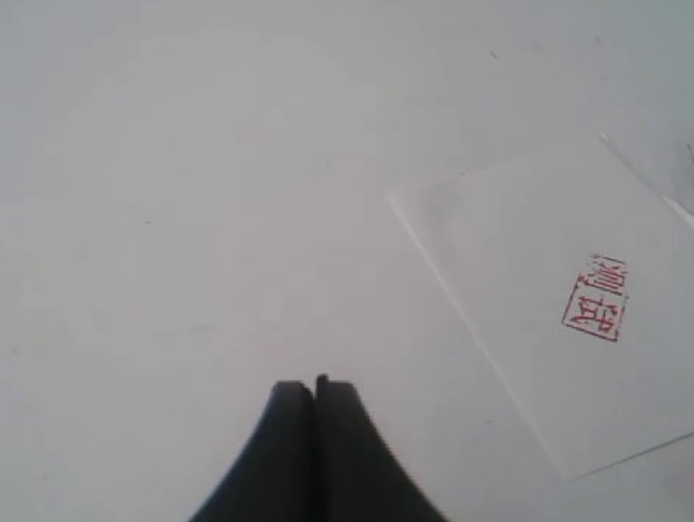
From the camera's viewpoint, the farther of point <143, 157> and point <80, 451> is point <143, 157>.
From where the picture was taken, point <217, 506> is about 8.1 centimeters away.
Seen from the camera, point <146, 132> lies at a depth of 35.3 centimeters.
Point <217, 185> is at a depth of 32.5 centimeters.
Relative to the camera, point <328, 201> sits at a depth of 31.7 centimeters.
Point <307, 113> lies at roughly 36.1 centimeters from the camera.
